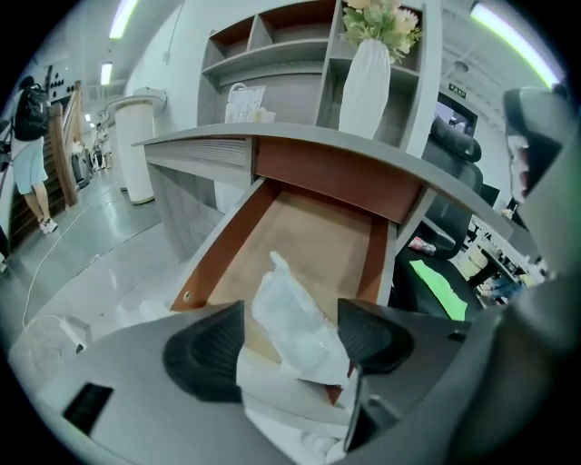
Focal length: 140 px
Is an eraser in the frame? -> no
What's the length of the vector from pixel (327, 290) to pixel (345, 110)? [centimeters] Round it. -> 27 cm
Point to the open desk drawer. -> (312, 241)
distance from camera to pixel (212, 219)? [centimeters] Round it. -> 75 cm
